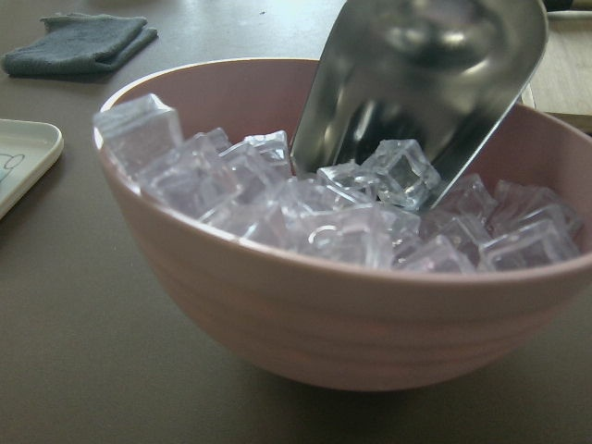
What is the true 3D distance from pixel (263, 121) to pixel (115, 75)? 27.7 cm.
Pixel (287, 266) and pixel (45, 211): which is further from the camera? Pixel (45, 211).
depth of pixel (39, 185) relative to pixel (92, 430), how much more 12.8 cm.
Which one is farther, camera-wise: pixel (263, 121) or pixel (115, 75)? Pixel (115, 75).
